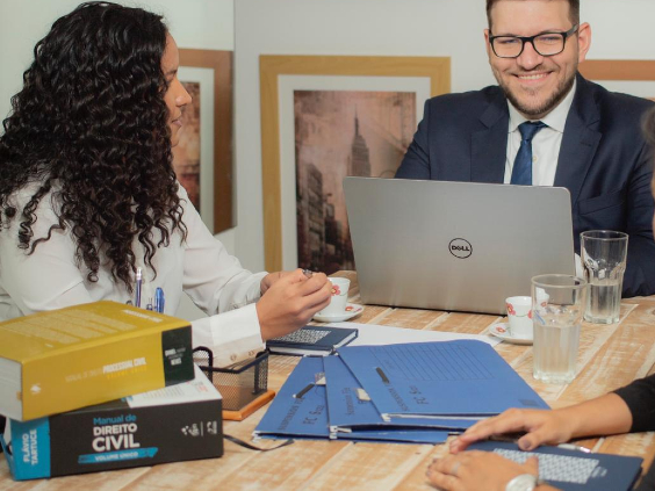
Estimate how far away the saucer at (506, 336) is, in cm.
163.8
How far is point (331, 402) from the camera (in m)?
1.232
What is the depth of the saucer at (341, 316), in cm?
175.8
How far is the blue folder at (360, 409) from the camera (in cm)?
122.8
